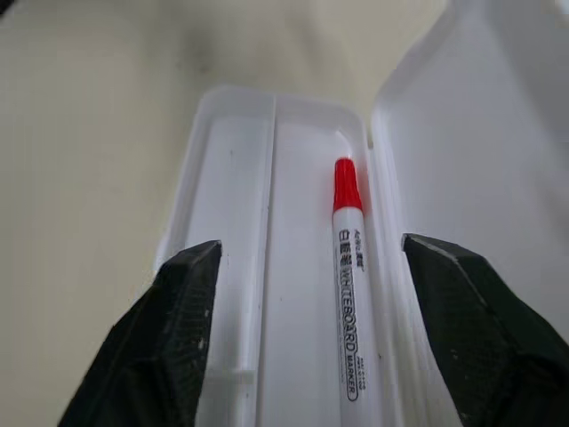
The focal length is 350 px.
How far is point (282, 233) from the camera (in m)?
0.160
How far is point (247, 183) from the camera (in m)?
0.170
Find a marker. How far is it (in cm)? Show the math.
Pixel: (356, 337)
Edge pixels: (336, 293), (370, 291)
Apparent size = sqrt((370 - 336)^2 + (293 - 291)^2) = 34 px
Physical size ≈ 1.4 cm
Depth = focal length * physical size / apparent size = 350 * 1.4 / 34 = 14.4 cm
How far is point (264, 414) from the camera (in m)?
0.121
